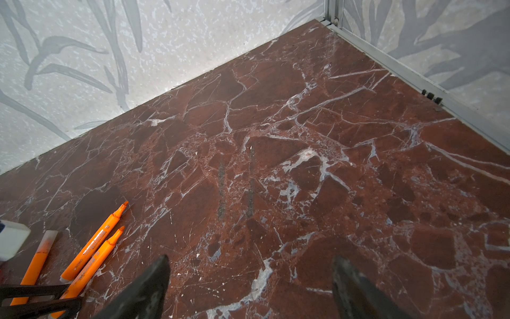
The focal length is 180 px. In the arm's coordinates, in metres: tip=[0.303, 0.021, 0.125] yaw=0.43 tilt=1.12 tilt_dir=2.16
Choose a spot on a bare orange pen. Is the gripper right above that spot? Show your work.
Bare orange pen: pixel (87, 273)
Going straight down, the gripper lands at: (282, 280)
Gap right in the image: about -0.272 m
Gap up in the image: about 0.016 m
Image right, in the arm's axes = (cos(yaw), sin(yaw)) = (cos(0.43), sin(0.43)) = (0.909, 0.417)
Image up, in the arm's axes = (-sin(yaw), cos(yaw)) = (-0.417, 0.909)
Move = gap right * image right + gap up * image up = -0.272 * (0.909, 0.417) + 0.016 * (-0.417, 0.909) = (-0.254, -0.099) m
Goal = tip + move = (0.303, 0.021) + (-0.254, -0.099) = (0.049, -0.078) m
Distance to move = sqrt((-0.254)^2 + (-0.099)^2) = 0.273 m
Lined up (within 0.02 m)? 0.273 >= 0.02, so no
